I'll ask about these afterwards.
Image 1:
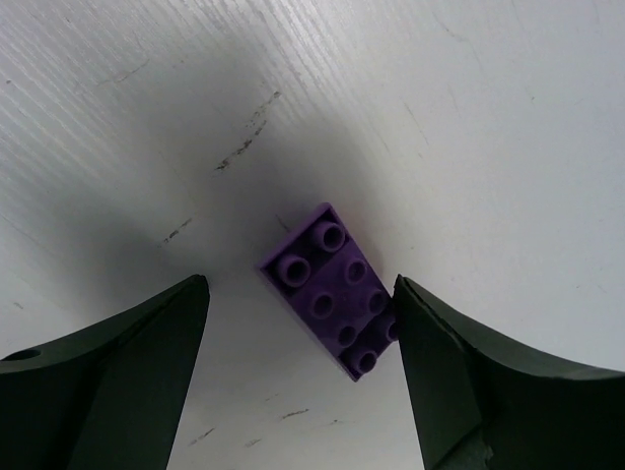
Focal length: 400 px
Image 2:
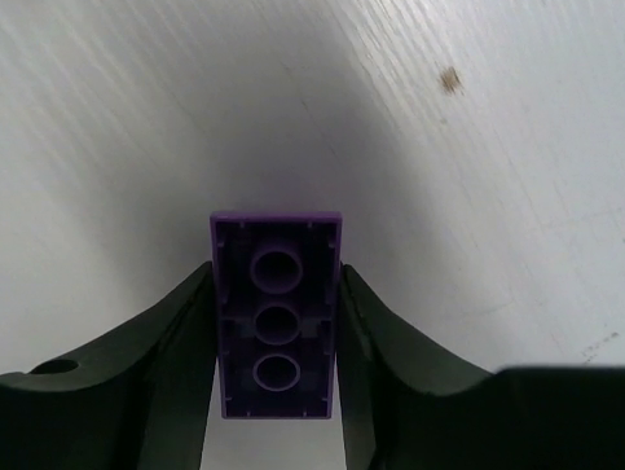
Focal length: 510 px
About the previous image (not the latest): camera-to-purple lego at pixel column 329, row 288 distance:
13.9 centimeters
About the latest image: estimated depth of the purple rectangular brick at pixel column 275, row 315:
13.5 centimeters
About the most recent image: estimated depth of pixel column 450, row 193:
15.3 centimeters
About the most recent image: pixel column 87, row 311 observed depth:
16.6 centimeters
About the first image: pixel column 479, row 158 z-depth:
15.2 centimeters
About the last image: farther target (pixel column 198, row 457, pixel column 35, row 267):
pixel column 35, row 267
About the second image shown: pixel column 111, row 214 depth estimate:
15.3 centimeters
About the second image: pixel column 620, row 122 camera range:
14.6 centimeters
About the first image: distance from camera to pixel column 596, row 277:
19.2 centimeters
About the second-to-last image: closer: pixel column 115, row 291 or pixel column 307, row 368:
pixel column 115, row 291
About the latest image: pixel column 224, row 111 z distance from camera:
14.2 centimeters
